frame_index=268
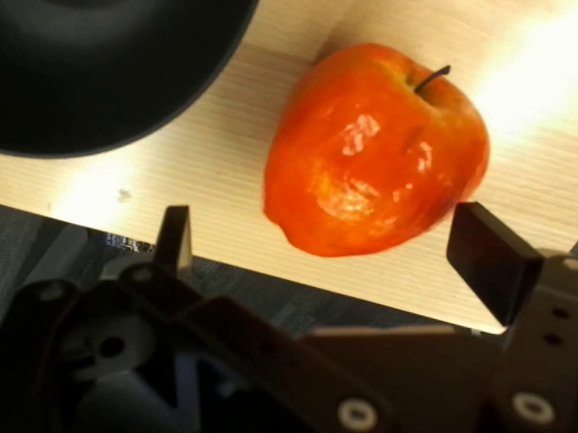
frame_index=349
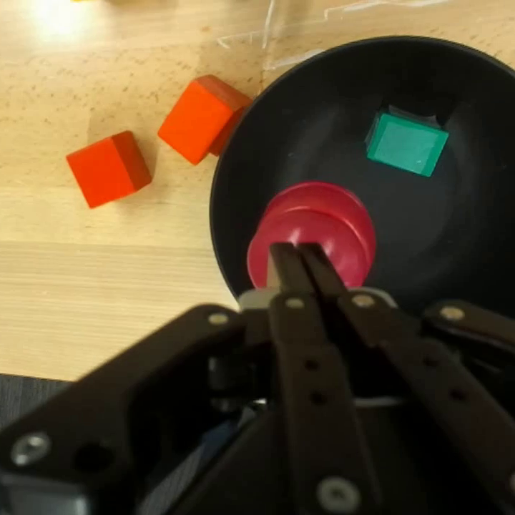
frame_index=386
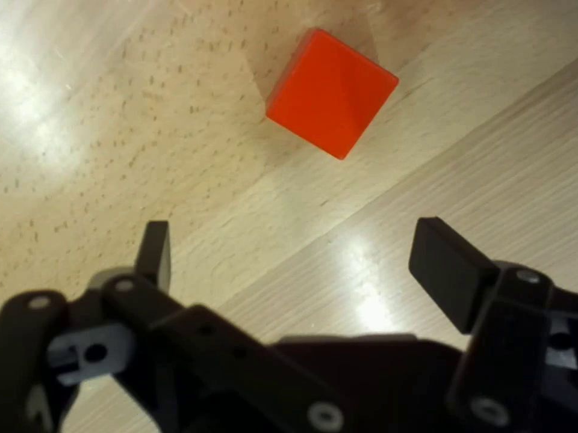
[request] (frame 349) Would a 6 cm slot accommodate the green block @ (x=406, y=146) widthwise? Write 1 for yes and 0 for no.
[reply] 1
